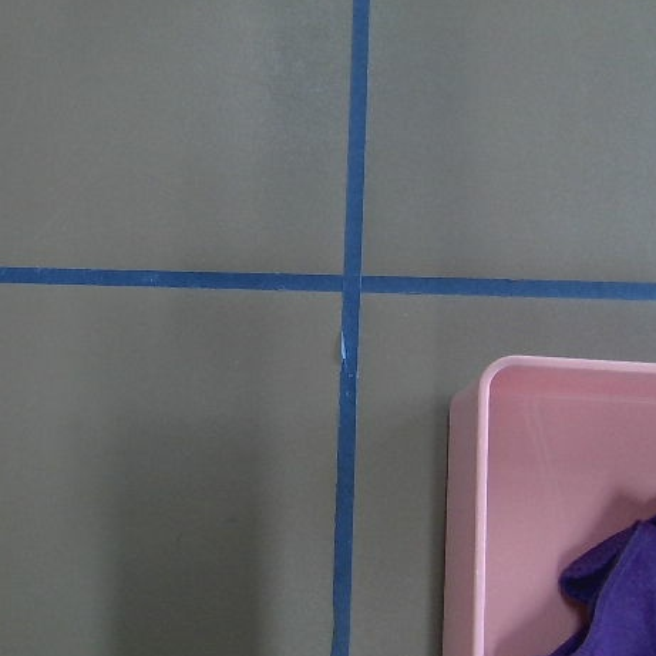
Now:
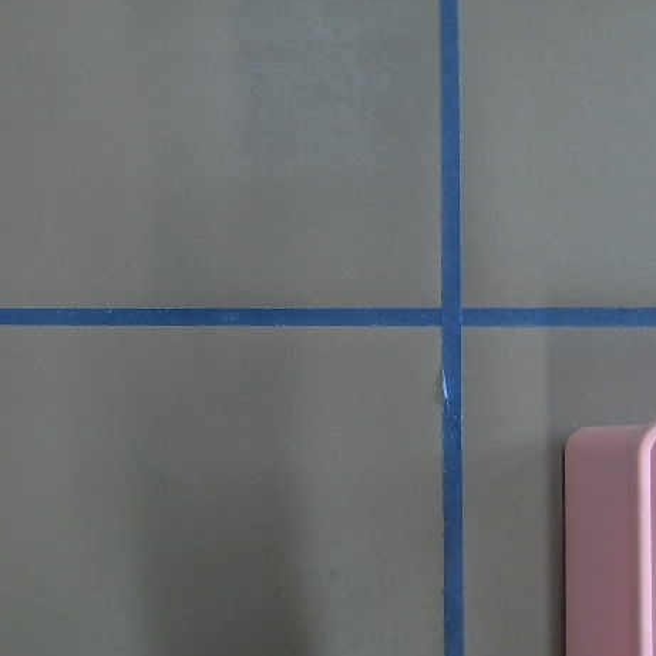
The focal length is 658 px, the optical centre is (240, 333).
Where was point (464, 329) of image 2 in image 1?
[363, 295]
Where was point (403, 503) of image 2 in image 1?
[301, 454]
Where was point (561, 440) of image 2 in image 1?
[446, 400]
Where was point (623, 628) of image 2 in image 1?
[469, 551]
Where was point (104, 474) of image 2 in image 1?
[26, 421]
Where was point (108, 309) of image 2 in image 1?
[38, 268]
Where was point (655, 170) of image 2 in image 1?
[541, 155]
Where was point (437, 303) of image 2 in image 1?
[339, 271]
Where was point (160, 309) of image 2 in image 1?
[85, 270]
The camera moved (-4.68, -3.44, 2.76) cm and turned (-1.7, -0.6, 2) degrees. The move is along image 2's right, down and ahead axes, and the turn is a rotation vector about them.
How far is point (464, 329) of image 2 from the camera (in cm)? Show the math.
Same point in image 1: (363, 295)
Lens distortion: small
Corrected for the turn = (363, 295) rotated by (1.7, 0.6, -2) degrees = (369, 271)
Parallax in x = 369 - 464 = -95 px
Pixels from centre = 369 - 240 = 129 px
Depth = (focal length * move right - pixels from centre * move ahead) / parallax = (658 * (-4.68) - 129 * 2.76) / (-95) = (-3079.44 - 356.04) / (-95) = -3435.48 / (-95) = 36.2 cm
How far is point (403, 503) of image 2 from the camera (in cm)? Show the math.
Same point in image 1: (301, 454)
Lens distortion: small
Corrected for the turn = (301, 454) rotated by (1.7, 0.6, -2) degrees = (311, 432)
Parallax in x = 311 - 403 = -92 px
Pixels from centre = 311 - 240 = 71 px
Depth = (focal length * move right - pixels from centre * move ahead) / parallax = (658 * (-4.68) - 71 * 2.76) / (-92) = (-3079.44 - 195.96) / (-92) = -3275.4 / (-92) = 35.6 cm
